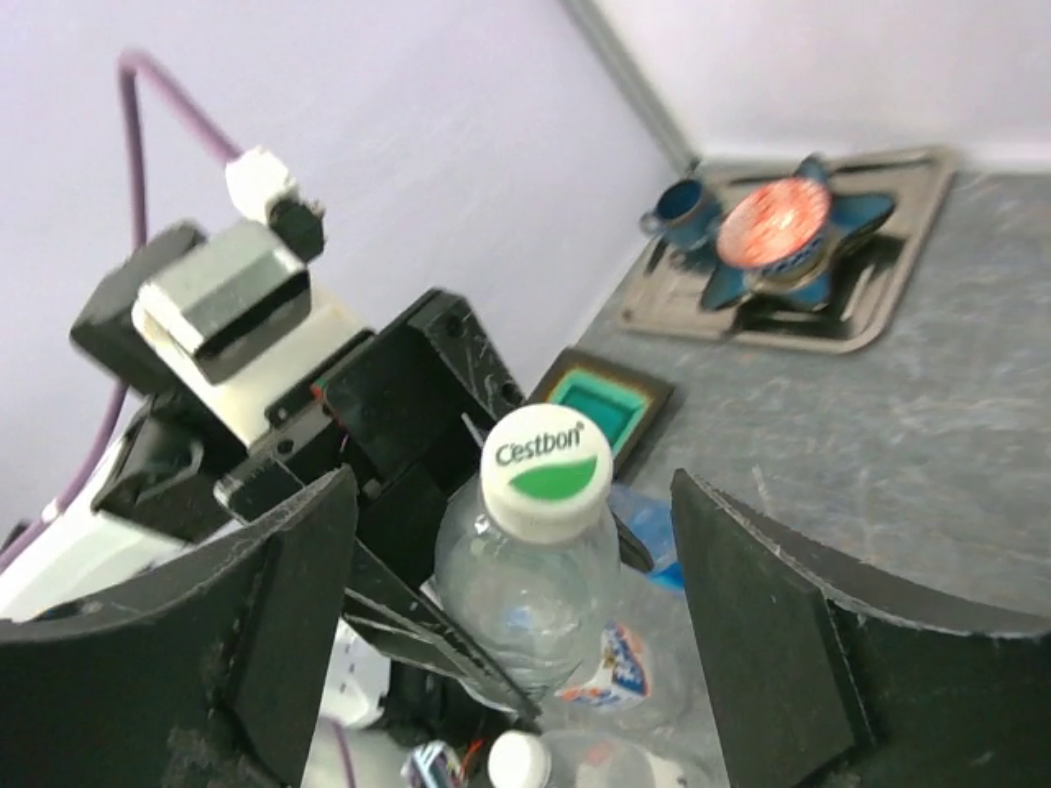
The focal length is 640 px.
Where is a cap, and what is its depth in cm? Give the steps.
Location: (546, 475)
Endpoints: (546, 404), (546, 544)
Span in pixels = 544 − 404 = 140 px
Actual span ≈ 3.4 cm
Distance = focal length × actual span / span in pixels = 640 × 3.4 / 140 = 15.5 cm
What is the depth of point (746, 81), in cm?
77.2
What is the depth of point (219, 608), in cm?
8.0
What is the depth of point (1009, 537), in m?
0.461
